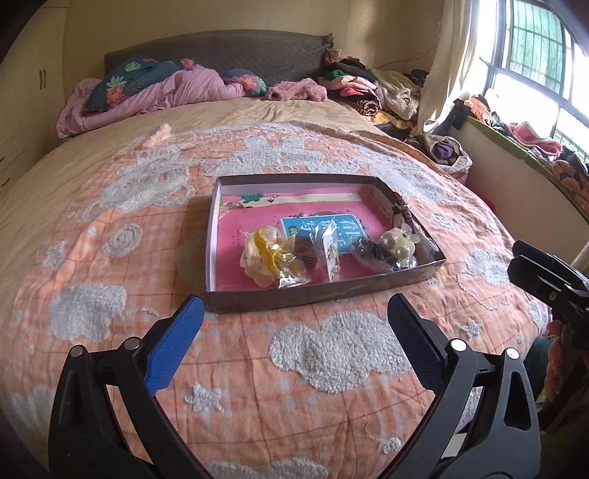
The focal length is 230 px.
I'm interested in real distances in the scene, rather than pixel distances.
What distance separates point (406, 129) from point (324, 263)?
1.80 meters

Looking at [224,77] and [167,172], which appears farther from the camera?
[224,77]

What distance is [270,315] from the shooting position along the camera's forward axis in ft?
0.74

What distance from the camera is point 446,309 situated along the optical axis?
24.6 centimetres

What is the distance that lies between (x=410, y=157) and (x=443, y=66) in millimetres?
1408

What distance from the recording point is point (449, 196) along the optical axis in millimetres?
484

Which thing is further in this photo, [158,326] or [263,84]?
[263,84]

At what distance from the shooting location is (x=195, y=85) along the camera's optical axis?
1.08 meters

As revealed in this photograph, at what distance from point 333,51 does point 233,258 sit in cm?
210.9

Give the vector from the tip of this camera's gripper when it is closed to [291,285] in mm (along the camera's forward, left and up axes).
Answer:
(87, 3, -14)

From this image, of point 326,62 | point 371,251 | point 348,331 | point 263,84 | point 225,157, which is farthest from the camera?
point 326,62

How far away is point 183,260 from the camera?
0.26 metres

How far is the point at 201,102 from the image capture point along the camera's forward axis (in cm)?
116.7

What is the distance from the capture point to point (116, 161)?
0.47 metres

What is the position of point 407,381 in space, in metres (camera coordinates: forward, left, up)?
(0.178, -0.118, -0.151)

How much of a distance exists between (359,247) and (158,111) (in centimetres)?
141.0

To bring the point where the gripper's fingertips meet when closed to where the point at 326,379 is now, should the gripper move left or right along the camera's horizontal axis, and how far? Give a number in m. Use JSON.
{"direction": "right", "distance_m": 0.030}

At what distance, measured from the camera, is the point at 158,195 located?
0.36m

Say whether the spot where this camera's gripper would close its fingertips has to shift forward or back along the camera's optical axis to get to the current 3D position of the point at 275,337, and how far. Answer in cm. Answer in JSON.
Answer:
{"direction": "forward", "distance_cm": 7.6}

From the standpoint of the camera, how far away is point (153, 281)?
0.759ft

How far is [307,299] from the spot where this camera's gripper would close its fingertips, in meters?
0.11

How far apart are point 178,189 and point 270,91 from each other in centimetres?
116.2

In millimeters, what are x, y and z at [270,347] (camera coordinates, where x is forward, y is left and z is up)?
(199, 23, -108)

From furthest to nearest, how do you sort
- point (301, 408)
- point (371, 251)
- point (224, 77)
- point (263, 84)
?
point (263, 84), point (224, 77), point (371, 251), point (301, 408)

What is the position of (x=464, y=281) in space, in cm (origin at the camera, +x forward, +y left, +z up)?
(28.0, -26.9, -7.3)

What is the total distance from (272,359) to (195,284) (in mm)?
121

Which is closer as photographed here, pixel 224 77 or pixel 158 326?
pixel 158 326
